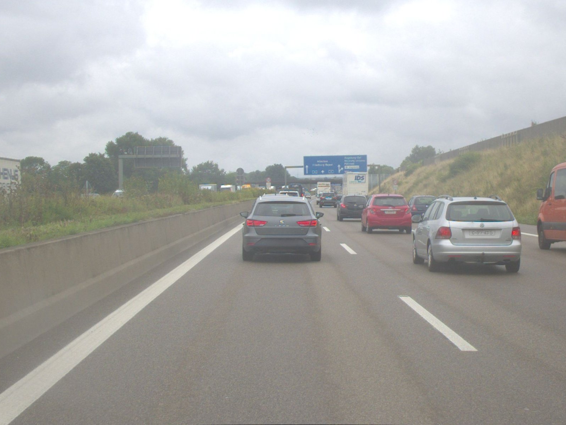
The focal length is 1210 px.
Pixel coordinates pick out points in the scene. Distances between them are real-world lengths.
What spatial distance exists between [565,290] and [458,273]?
10.3 ft

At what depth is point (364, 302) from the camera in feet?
55.4

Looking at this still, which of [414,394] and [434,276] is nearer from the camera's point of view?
[414,394]

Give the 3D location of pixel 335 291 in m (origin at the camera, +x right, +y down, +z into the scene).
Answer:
(0.80, 1.20, 18.60)

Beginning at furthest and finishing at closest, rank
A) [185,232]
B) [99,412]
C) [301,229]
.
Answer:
[185,232]
[301,229]
[99,412]

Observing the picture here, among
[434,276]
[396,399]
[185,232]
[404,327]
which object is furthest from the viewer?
[185,232]

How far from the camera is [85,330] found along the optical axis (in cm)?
1320

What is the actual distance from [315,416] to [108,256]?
31.0 feet

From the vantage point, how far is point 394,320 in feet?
47.8

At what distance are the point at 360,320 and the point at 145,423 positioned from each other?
6.75 m

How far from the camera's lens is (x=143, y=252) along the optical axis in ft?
69.6

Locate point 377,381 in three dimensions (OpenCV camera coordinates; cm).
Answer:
(76, 135, 975)

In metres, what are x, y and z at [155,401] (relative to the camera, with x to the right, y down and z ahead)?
(-0.93, 1.37, 8.87)

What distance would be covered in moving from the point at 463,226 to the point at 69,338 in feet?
34.6

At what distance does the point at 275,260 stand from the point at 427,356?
1519 centimetres

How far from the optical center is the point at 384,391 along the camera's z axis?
9.50 metres

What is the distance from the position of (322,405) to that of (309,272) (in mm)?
14003

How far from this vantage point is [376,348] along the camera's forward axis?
39.2 ft

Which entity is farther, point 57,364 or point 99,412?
point 57,364

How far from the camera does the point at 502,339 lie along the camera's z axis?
12781mm

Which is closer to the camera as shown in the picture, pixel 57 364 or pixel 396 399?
pixel 396 399

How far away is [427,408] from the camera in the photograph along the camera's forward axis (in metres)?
8.56

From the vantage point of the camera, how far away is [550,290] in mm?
19110
